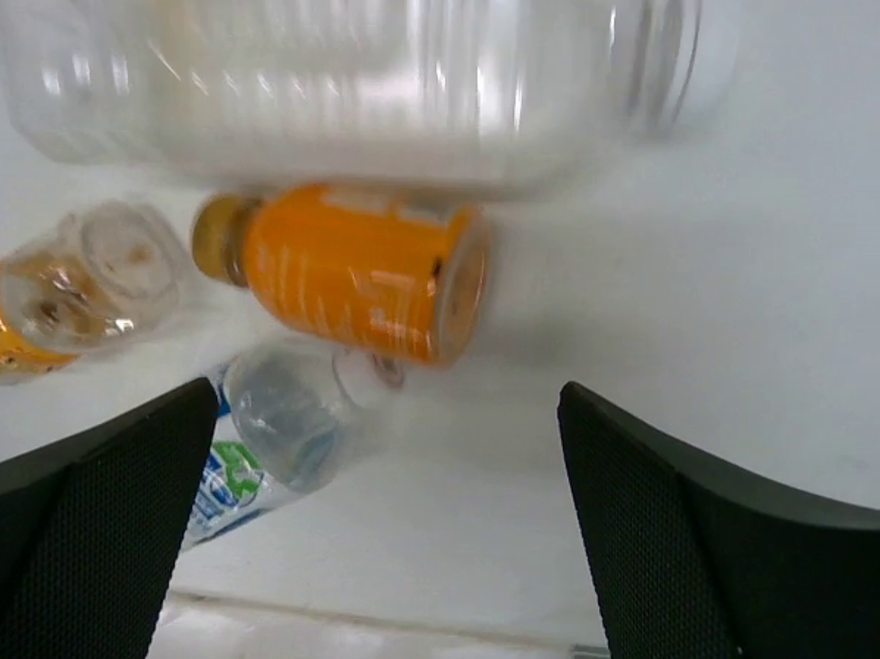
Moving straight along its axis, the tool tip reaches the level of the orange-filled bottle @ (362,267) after 59 mm.
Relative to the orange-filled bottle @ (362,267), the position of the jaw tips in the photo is lower.
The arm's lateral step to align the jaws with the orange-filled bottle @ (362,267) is 11 mm left.
